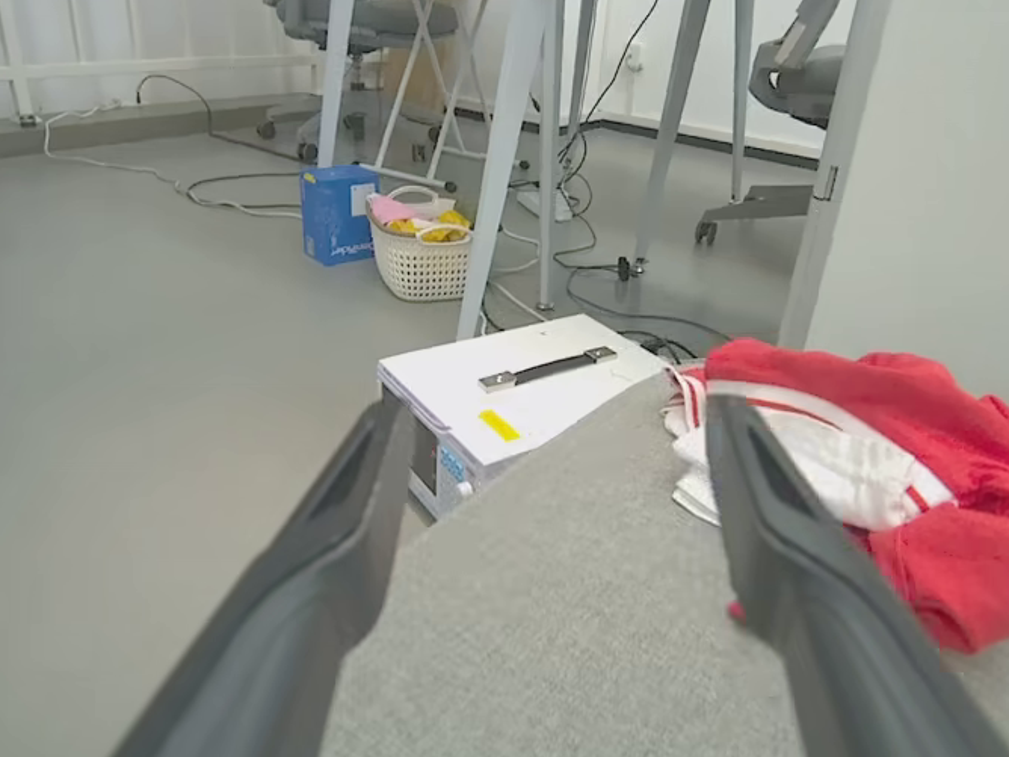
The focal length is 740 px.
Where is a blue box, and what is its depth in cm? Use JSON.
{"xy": [337, 237], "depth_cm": 164.0}
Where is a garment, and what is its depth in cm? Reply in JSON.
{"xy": [961, 535], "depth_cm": 26.3}
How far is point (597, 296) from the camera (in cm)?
162.7
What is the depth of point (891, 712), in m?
0.061
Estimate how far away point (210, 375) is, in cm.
123.9
